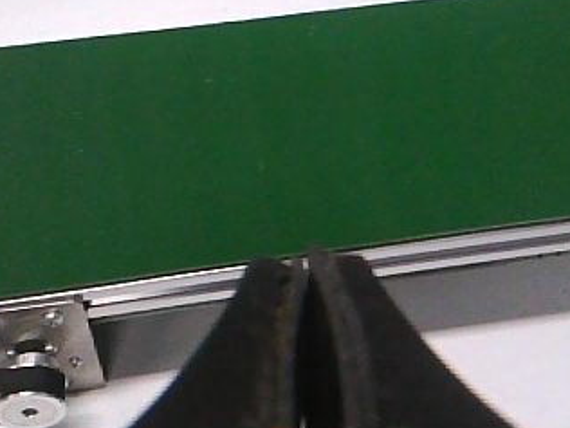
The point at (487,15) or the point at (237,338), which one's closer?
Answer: The point at (237,338).
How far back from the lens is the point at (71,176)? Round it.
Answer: Around 38 centimeters.
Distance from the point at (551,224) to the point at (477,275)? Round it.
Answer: Around 8 centimeters.
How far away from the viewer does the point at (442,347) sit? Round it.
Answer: Around 41 centimeters.
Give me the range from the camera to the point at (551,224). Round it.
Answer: Around 36 centimeters.
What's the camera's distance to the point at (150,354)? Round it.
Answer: Around 41 centimeters.
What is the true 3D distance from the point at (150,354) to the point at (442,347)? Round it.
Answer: Around 13 centimeters.
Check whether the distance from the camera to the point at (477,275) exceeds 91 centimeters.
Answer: No.
